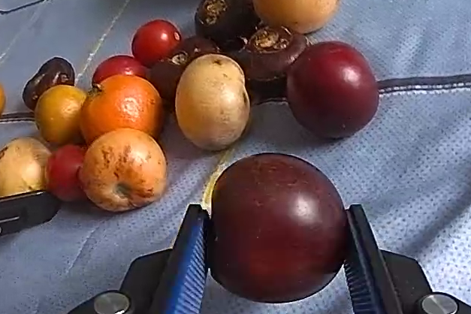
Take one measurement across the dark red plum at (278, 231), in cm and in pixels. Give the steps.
Physical size ≈ 3.9 cm
Edges: (277, 304), (280, 154)
Size in the image = √((280 - 277)² + (304 - 154)²) = 150 px
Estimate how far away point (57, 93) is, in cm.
25.2
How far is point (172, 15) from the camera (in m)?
0.32
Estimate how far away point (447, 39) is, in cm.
21.8
